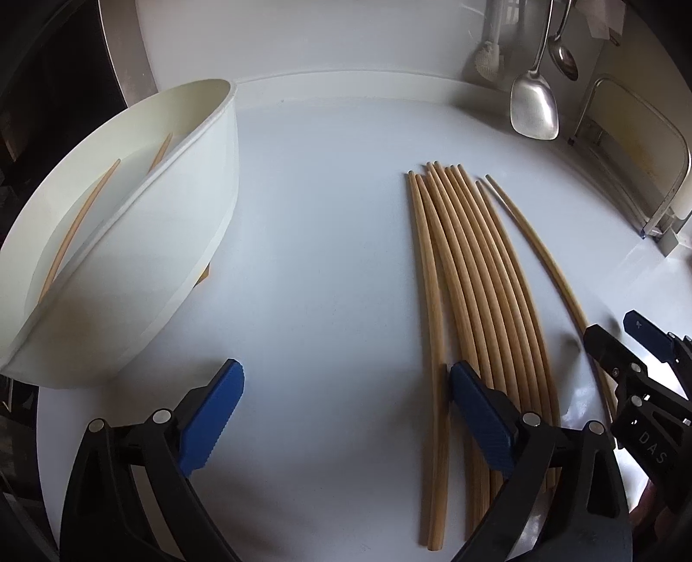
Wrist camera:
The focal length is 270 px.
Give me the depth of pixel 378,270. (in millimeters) Around 147 mm
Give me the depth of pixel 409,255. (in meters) Around 0.152 m
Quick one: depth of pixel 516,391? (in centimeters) Around 10.5 cm
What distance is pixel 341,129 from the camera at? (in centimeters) Around 23.7 cm
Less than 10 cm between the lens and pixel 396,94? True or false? False
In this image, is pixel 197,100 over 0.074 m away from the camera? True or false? True
